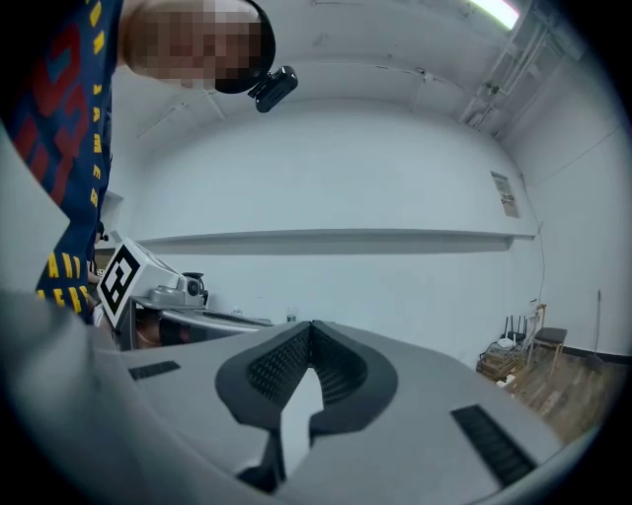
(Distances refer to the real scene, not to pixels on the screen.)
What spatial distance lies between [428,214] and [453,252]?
1.506 ft

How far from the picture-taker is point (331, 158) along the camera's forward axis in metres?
1.088

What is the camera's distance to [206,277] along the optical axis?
117.9 centimetres

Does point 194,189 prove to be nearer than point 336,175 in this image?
No

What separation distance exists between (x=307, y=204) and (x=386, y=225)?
56.7 cm

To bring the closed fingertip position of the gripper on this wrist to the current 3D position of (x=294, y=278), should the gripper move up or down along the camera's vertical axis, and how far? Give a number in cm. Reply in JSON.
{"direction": "down", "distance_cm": 15.9}

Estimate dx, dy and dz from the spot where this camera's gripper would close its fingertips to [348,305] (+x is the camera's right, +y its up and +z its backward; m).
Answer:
(0.240, -0.344, -0.927)

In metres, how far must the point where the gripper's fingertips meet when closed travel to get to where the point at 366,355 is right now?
0.054

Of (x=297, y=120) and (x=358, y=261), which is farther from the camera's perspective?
(x=297, y=120)

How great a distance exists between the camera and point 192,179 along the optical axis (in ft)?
4.003

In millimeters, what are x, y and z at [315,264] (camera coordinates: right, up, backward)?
(-3, -107, -1107)

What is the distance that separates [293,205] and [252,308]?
85.8 centimetres

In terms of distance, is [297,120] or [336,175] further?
[297,120]

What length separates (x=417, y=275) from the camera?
1021 millimetres

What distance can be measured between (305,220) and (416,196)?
856 millimetres

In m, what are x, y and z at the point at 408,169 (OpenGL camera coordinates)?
(0.754, 0.666, -1.020)

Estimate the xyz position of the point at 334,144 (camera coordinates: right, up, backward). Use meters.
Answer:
(0.156, 0.902, -1.111)

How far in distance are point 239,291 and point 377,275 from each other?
1.096 metres

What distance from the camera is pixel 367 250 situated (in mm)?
1088

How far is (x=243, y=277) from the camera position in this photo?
1.145 meters

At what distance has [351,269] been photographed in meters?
1.076

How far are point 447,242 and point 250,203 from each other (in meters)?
1.664

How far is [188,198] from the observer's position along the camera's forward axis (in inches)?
46.33

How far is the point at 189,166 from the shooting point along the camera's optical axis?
1.267 metres

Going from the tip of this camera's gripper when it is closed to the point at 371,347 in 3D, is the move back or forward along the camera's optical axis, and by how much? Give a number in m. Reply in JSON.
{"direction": "back", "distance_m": 0.038}
